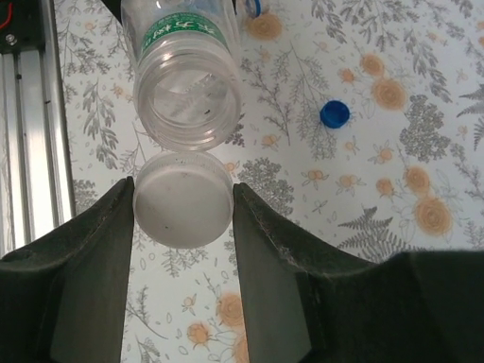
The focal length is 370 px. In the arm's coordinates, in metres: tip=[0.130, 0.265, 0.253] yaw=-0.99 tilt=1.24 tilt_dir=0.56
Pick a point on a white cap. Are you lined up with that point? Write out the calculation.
White cap: pixel (182, 209)
Where the gripper would land, going straight down: (184, 189)
Error right in the picture ≈ 0.000 m
Error up in the picture ≈ -0.008 m
Picture right, in the arm's axes = (cos(yaw), sin(yaw)) = (cos(-0.99), sin(-0.99)) = (0.549, -0.836)
Picture up, in the arm's axes = (-sin(yaw), cos(yaw)) = (0.836, 0.549)
Move = error right × picture right + error up × picture up = 0.000 × (0.549, -0.836) + (-0.008) × (0.836, 0.549) = (-0.007, -0.004) m
Target = tip + move = (0.130, 0.265) + (-0.007, -0.004) = (0.123, 0.261) m
Length of the move = √((-0.007)² + (-0.004)²) = 0.008 m
Lined up (within 0.02 m)? 0.008 < 0.02, so yes
